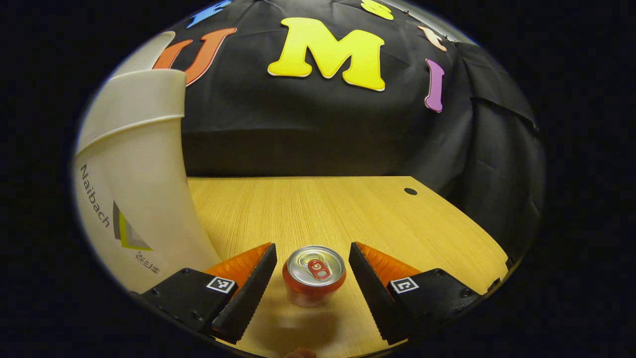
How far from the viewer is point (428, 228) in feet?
0.996

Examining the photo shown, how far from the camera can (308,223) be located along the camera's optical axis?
0.313 m

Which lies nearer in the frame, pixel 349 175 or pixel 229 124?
pixel 229 124

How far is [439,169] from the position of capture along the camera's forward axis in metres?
0.551

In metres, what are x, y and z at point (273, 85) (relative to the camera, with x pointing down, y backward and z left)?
(-0.281, -0.321, 0.110)

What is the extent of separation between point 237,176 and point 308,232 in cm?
31.8

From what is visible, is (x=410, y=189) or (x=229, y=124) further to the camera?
(x=410, y=189)

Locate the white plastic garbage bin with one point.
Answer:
(134,199)

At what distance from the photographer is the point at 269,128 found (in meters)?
0.385

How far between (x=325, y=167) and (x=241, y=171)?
26.5cm

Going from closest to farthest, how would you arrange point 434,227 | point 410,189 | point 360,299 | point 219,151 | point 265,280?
1. point 265,280
2. point 360,299
3. point 434,227
4. point 219,151
5. point 410,189

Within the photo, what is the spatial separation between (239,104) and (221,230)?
342 mm

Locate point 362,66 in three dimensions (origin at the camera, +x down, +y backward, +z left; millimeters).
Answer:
(-389, -333, -135)

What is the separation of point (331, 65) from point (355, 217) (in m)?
0.454

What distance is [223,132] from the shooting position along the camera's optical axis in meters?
0.351

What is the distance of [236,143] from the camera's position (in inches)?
15.07

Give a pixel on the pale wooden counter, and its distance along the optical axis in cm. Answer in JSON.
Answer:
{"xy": [348, 214], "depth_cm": 35.0}

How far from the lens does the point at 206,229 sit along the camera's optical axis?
252 millimetres

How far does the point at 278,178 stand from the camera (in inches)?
19.07
